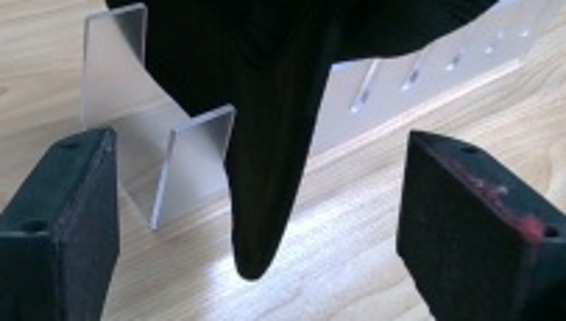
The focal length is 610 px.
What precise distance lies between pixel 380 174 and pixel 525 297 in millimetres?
239

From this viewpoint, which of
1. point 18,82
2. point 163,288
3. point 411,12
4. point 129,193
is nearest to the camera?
point 411,12

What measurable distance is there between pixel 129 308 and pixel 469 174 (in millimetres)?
172

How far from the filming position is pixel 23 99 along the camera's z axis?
27.8 centimetres

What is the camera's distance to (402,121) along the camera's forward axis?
1.135ft

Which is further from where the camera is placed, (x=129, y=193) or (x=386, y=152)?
(x=386, y=152)

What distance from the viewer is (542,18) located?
38.2cm

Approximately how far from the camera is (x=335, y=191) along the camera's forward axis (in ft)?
0.98

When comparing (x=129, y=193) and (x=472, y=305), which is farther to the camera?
(x=129, y=193)

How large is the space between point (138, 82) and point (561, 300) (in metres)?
0.23

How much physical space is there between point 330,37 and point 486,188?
45 millimetres

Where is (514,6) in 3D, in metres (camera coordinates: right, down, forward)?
(0.122, -0.083, 0.340)

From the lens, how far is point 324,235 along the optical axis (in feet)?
0.92

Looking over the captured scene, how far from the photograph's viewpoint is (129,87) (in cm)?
27.4

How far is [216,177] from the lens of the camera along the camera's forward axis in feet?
0.83

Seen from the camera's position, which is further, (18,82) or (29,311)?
(18,82)

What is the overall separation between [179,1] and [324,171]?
0.416ft

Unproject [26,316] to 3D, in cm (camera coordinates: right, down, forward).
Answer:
(-3.2, 1.9, 7.1)

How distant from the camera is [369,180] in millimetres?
311

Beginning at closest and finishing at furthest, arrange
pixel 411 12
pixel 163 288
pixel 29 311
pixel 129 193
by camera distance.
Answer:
pixel 29 311 < pixel 411 12 < pixel 163 288 < pixel 129 193

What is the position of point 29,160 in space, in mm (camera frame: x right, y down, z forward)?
(-113, 0, 257)

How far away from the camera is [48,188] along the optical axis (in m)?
0.08

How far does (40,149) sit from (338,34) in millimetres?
189
